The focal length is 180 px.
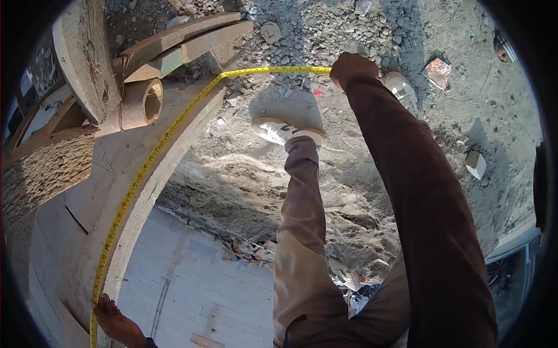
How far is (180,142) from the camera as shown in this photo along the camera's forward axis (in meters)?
0.463

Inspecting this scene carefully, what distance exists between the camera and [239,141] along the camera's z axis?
31.97 inches

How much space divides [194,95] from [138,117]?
46.4cm

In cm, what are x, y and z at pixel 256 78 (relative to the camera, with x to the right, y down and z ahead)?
(-6.5, -38.4, 54.6)

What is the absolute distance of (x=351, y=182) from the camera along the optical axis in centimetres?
75.0

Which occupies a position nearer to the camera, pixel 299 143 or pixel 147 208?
pixel 147 208

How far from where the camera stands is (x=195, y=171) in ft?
3.748

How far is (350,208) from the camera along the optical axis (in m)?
0.902

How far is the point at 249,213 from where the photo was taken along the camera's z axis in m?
1.683

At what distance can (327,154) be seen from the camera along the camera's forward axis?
28.26 inches

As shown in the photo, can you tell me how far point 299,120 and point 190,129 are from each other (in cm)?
40.0

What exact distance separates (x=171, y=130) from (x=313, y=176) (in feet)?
1.446

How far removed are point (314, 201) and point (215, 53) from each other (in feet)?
2.046

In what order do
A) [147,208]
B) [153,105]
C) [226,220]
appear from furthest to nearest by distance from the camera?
[226,220] → [147,208] → [153,105]

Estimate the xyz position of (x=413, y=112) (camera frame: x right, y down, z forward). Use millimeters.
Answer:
(431, -235, 395)

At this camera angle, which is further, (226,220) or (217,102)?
(226,220)

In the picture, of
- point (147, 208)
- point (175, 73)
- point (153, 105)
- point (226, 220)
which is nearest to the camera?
point (153, 105)

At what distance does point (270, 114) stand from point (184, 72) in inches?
15.86

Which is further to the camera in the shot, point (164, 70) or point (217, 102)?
point (217, 102)

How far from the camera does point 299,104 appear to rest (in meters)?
0.610

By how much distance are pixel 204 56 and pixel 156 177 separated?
1.591 feet

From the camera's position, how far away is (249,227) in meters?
1.797

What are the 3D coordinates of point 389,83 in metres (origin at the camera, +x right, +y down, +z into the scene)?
(0.341, -0.310, 0.385)
